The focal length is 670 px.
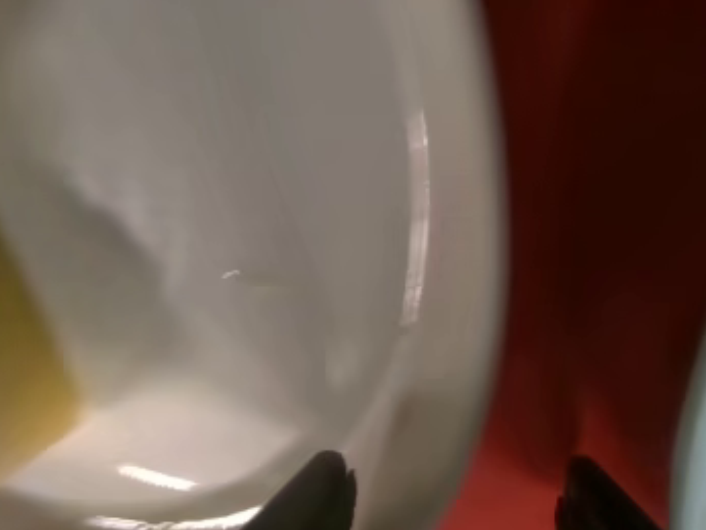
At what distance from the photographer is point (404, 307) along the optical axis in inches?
3.86

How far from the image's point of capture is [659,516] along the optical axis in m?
0.099

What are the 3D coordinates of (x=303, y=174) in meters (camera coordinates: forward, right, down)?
(0.094, -0.006, -0.013)

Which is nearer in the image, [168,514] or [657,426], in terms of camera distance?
[657,426]

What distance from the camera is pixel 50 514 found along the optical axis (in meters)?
0.145

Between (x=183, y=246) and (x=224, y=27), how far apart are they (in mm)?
35

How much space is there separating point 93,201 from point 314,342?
0.040 metres

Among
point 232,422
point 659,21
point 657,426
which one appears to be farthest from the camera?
point 232,422

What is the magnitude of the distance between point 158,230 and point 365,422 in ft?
0.146

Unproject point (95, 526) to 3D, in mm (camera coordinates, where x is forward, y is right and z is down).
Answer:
(144, -51, 53)

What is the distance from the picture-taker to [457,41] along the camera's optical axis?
0.255 feet

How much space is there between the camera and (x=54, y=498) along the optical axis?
0.144m

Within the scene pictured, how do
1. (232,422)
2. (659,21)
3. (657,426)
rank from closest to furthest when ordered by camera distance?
(659,21) → (657,426) → (232,422)

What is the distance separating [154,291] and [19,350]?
0.084 ft

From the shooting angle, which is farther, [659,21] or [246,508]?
[246,508]

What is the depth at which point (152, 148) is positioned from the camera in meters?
0.101

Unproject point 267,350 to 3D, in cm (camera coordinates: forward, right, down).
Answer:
(11.1, -1.3, 1.4)

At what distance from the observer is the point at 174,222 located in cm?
10.5

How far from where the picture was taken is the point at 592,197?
8.1 centimetres

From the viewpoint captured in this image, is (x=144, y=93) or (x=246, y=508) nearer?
(x=144, y=93)

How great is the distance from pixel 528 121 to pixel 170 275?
0.062 meters

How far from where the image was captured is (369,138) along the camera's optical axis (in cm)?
8.8

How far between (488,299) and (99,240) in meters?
0.062
